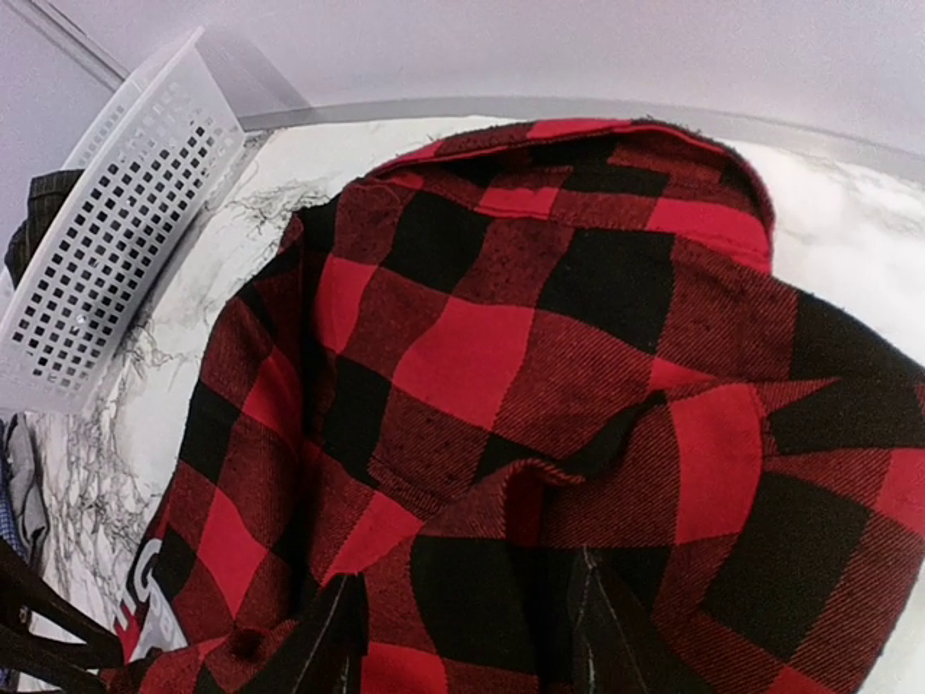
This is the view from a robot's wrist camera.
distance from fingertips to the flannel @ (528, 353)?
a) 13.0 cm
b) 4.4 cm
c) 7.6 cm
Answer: c
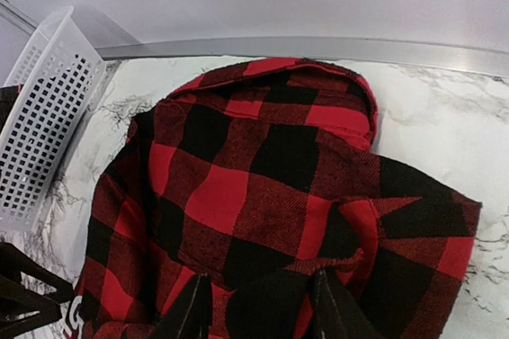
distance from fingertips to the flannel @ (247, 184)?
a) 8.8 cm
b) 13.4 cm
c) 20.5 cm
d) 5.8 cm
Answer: a
